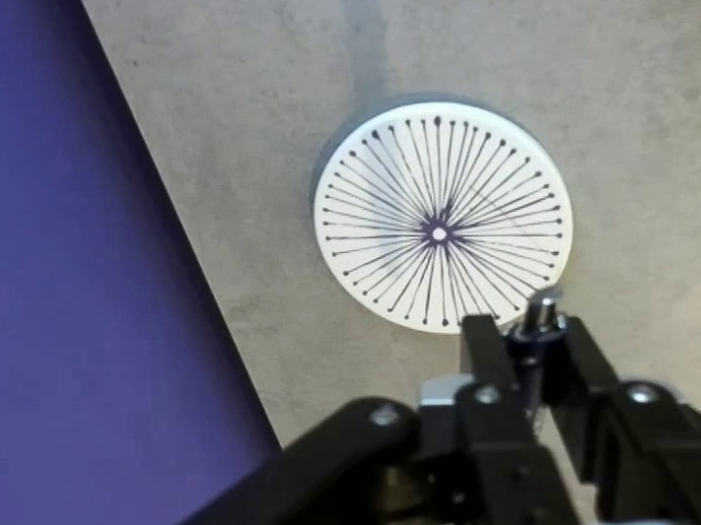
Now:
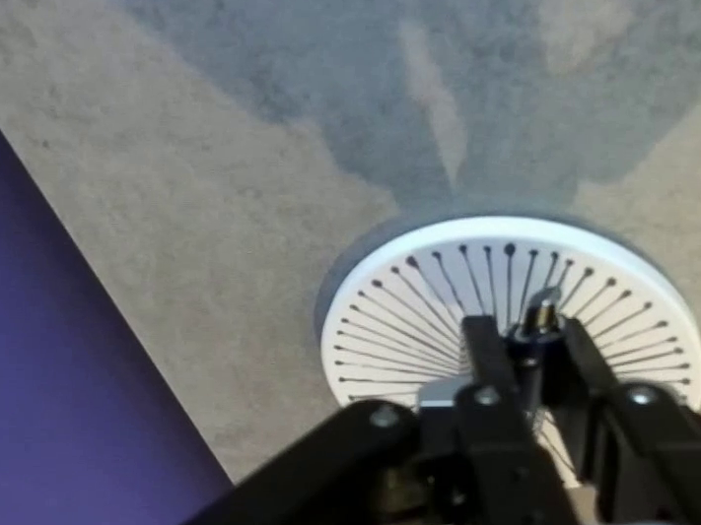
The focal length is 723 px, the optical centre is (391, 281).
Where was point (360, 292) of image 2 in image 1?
[341, 161]
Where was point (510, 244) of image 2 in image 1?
[437, 117]
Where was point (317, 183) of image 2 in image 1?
[314, 84]
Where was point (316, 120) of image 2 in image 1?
[315, 39]
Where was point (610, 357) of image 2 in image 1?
[510, 211]
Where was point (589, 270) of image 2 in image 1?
[488, 134]
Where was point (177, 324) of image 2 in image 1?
[211, 206]
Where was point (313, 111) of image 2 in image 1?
[313, 32]
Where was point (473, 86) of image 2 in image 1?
[411, 11]
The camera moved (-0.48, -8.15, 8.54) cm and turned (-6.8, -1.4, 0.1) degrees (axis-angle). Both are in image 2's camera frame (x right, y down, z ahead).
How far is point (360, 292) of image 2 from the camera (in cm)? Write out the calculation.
Same point in image 1: (341, 161)
Lens distortion: small
Corrected for the turn = (341, 161) rotated by (6.8, 1.4, -0.1) degrees = (357, 71)
Disparity in y = 71 − 292 = -221 px
Pixels from centre = 71 − 281 = -210 px
Depth = (focal length × move down − pixels from centre × move ahead) / disparity = (723 × (-8.15) − (-210) × 8.54) / (-221) = (-5892.45 − (-1793.4)) / (-221) = -4099.05 / (-221) = 18.5 cm
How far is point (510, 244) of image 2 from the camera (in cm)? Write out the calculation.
Same point in image 1: (437, 117)
Lens distortion: small
Corrected for the turn = (437, 117) rotated by (6.8, 1.4, -0.1) degrees = (456, 23)
Disparity in y = 23 − 244 = -221 px
Pixels from centre = 23 − 281 = -258 px
Depth = (focal length × move down − pixels from centre × move ahead) / disparity = (723 × (-8.15) − (-258) × 8.54) / (-221) = (-5892.45 − (-2203.32)) / (-221) = -3689.13 / (-221) = 16.7 cm
